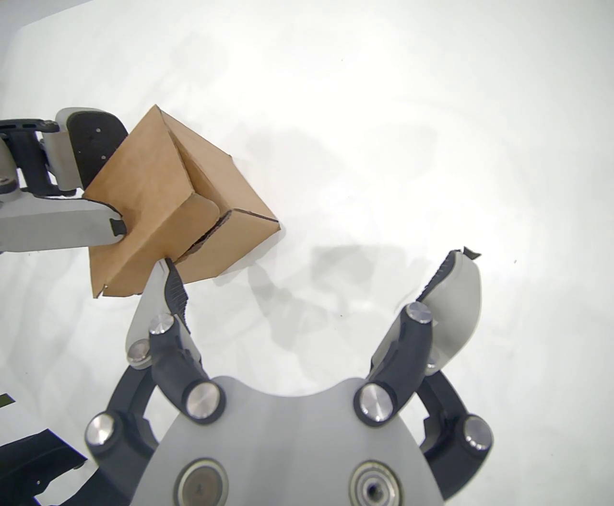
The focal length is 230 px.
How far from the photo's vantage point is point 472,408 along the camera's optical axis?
6.34 inches

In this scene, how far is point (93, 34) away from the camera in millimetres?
253

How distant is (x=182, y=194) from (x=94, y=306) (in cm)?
24.0

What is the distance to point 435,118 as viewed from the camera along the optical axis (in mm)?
167

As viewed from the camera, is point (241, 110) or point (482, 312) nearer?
point (482, 312)

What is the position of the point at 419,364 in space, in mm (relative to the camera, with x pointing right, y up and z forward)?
(35, -34, 64)

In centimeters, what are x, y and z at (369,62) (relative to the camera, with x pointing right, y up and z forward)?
(5.8, 14.8, 17.8)

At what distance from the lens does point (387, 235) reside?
0.579 feet

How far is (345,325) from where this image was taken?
18.5 cm

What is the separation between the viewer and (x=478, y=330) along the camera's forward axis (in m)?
0.161

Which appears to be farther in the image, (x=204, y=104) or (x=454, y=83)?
(x=204, y=104)

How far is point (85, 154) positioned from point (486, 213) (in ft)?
0.919

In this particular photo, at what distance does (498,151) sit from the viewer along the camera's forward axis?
15.7 centimetres

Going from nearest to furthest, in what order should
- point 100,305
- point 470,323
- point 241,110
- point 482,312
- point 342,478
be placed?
point 342,478, point 470,323, point 482,312, point 241,110, point 100,305

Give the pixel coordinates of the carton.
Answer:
[163,205]

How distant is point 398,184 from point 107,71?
339 millimetres

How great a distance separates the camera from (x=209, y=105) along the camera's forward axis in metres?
0.214

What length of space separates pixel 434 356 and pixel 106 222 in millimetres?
158
